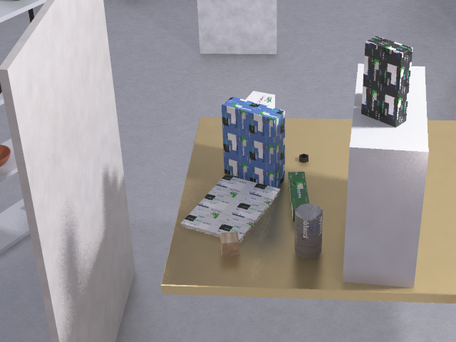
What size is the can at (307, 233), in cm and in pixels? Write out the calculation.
True size ≈ 13.3 cm
Opposite edges: (307, 258), (309, 204)
Size in pixels = sqrt((309 - 307)^2 + (258 - 204)^2) = 54 px
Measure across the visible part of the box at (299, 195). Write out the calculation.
True size ≈ 4.7 cm
Opposite edges: (289, 197), (307, 194)
Size in pixels = sqrt((307 - 289)^2 + (197 - 194)^2) = 18 px
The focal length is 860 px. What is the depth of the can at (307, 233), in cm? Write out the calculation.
Depth = focal length * true size / size in pixels = 860 * 13.3 / 54 = 211.8 cm
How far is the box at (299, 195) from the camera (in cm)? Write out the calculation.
Depth = focal length * true size / size in pixels = 860 * 4.7 / 18 = 224.6 cm
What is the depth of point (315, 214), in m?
2.02
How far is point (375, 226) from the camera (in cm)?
189.5
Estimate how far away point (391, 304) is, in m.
2.86
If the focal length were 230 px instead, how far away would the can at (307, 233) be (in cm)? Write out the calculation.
Depth = focal length * true size / size in pixels = 230 * 13.3 / 54 = 56.6 cm
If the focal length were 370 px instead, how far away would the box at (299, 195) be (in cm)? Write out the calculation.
Depth = focal length * true size / size in pixels = 370 * 4.7 / 18 = 96.6 cm
